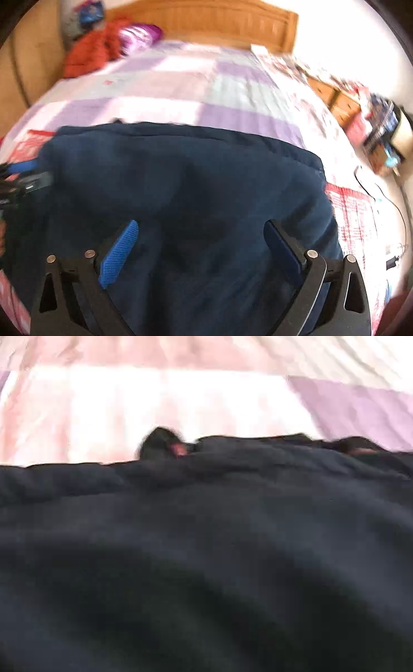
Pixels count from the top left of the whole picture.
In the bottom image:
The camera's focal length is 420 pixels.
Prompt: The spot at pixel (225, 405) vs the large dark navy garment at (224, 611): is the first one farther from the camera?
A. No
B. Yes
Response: B. Yes

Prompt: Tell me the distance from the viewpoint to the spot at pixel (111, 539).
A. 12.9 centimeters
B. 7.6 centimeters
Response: A. 12.9 centimeters

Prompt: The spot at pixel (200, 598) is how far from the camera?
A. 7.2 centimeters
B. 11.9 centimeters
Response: B. 11.9 centimeters

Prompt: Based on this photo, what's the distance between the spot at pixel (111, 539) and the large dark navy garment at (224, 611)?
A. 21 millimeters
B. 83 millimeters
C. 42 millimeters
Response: C. 42 millimeters

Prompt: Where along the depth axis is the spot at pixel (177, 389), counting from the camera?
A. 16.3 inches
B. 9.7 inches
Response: A. 16.3 inches

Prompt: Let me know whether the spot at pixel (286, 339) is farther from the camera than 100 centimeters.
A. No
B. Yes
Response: A. No

